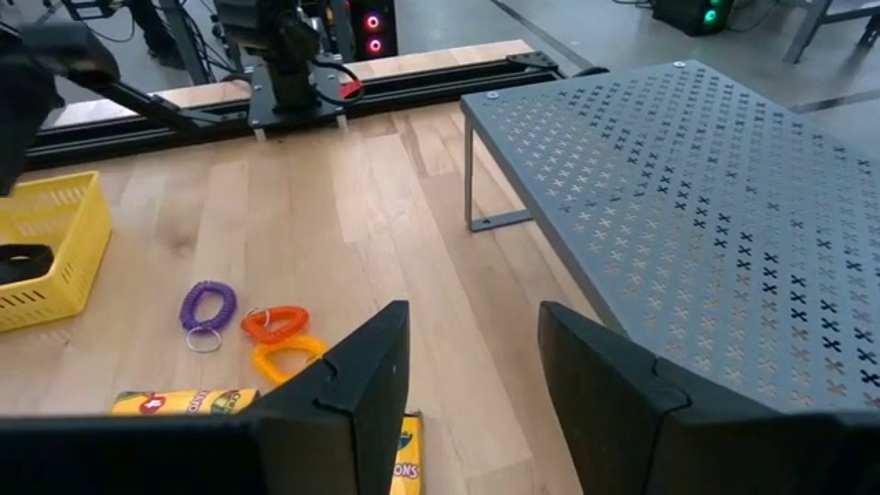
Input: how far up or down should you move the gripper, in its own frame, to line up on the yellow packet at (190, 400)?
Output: down: 146 mm
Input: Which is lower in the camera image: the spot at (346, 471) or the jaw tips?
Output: the spot at (346, 471)
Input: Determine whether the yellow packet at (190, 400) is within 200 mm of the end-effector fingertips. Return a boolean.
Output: false
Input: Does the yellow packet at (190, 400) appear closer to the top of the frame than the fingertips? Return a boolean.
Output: false
